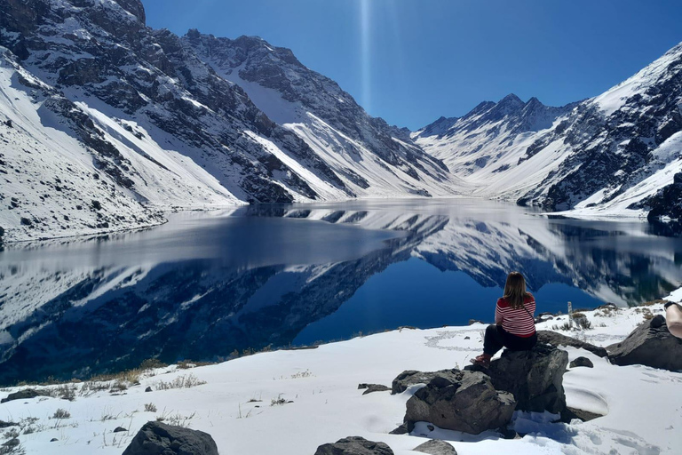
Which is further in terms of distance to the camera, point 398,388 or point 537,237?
point 537,237

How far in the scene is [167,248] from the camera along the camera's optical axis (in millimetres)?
44562

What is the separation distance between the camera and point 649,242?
50188 mm

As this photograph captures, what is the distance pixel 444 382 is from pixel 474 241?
165 ft

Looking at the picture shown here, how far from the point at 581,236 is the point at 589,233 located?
4987mm

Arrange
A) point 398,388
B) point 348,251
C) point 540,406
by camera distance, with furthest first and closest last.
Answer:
point 348,251
point 398,388
point 540,406

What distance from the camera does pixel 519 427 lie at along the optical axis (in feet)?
21.0

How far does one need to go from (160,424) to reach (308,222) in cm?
6994

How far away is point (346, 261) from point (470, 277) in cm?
1201

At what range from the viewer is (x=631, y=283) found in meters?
31.8

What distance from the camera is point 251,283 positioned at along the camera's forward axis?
32625 millimetres

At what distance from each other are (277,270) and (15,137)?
49934mm

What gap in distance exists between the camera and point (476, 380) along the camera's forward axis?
658cm

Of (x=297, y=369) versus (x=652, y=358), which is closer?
(x=652, y=358)

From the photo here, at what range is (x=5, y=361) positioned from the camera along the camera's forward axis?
18.5m

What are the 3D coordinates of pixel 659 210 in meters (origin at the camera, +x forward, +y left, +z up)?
(76.38, -61.50, 3.35)

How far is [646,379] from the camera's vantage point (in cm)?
759

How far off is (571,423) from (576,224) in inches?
3182

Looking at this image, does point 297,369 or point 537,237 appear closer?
point 297,369

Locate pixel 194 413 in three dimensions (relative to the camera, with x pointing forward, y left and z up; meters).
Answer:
(7.36, 2.74, -3.46)

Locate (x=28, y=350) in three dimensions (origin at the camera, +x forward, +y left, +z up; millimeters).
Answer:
(19891, 15704, -6188)

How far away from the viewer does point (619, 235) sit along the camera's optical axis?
190 feet

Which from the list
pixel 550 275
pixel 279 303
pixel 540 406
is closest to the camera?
pixel 540 406
